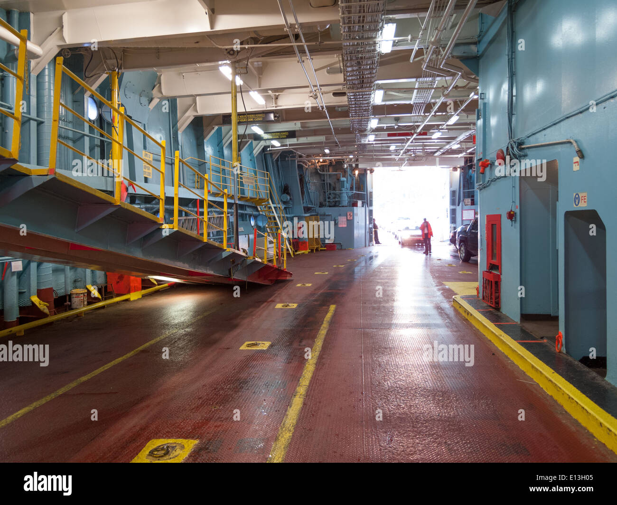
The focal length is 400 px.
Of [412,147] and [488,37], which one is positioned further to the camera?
[412,147]

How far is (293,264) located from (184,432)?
1555cm

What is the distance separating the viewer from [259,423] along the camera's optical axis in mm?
4066

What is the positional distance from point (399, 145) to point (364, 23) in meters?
16.7

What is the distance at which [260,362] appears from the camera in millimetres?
5926

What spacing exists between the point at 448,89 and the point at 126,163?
395 inches

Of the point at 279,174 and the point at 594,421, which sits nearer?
the point at 594,421

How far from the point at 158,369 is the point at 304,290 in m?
6.71

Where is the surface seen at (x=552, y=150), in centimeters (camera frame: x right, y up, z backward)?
(346, 145, -571)

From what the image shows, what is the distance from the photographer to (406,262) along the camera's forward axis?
19.3m

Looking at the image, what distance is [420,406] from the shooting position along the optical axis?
14.5 ft

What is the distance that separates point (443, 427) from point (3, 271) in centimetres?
850

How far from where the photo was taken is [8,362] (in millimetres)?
6078

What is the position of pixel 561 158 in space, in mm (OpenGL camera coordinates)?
(3407, 1264, -5441)

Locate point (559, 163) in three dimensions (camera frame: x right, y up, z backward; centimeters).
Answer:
(344, 123, -553)

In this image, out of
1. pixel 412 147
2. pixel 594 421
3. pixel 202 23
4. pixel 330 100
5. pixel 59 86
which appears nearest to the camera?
pixel 594 421

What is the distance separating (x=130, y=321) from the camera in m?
8.52

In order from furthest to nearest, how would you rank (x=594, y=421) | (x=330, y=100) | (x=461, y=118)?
(x=461, y=118), (x=330, y=100), (x=594, y=421)

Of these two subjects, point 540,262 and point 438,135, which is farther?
point 438,135

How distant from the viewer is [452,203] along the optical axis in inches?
1278

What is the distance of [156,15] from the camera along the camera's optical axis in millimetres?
8805

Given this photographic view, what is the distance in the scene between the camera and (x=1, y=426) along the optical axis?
4.07 m

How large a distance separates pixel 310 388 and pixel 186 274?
17.6ft
